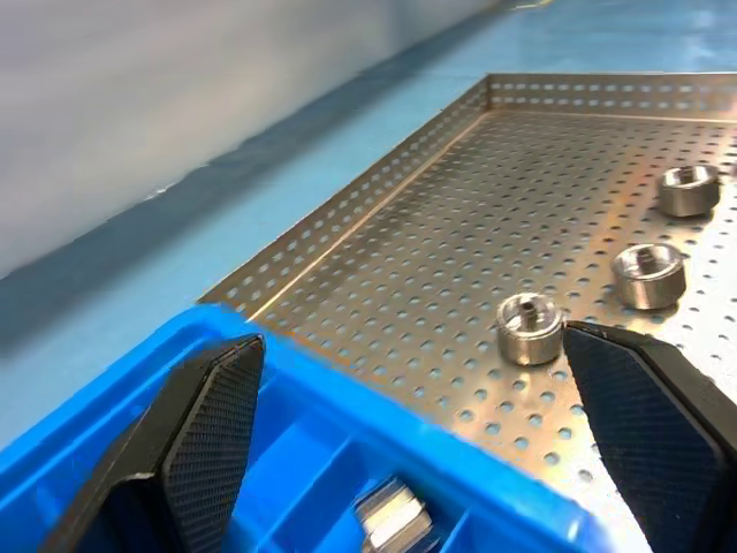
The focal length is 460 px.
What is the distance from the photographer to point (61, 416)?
0.216 meters

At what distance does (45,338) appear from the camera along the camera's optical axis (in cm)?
40.1

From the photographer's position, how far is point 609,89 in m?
0.443

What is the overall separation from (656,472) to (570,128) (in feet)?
1.486

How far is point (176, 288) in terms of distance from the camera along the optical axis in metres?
0.414

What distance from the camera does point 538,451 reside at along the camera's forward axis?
215 mm

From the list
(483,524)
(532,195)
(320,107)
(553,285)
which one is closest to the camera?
(483,524)

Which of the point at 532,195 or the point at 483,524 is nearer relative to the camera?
the point at 483,524

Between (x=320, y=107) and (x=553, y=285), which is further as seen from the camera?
(x=320, y=107)

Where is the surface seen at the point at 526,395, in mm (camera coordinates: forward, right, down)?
(240, 83, 61)

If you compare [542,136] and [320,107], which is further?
[320,107]

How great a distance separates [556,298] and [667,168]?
0.596 ft

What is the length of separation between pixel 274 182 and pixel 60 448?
38.0 centimetres

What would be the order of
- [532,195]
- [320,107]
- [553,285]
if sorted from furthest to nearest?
1. [320,107]
2. [532,195]
3. [553,285]

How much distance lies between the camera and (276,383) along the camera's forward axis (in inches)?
8.83

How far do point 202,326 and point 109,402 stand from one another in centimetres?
5.9

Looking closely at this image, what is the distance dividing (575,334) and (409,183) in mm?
356

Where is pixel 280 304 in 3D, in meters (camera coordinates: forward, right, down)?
(0.346, -0.068, 0.018)

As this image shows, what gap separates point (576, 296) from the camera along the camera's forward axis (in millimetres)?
288

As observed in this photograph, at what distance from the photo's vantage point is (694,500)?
0.210 ft

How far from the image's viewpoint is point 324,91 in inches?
29.82

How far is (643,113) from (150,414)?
51.1 centimetres

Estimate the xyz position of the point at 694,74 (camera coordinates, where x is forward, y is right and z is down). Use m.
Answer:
(0.395, 0.287, -0.183)
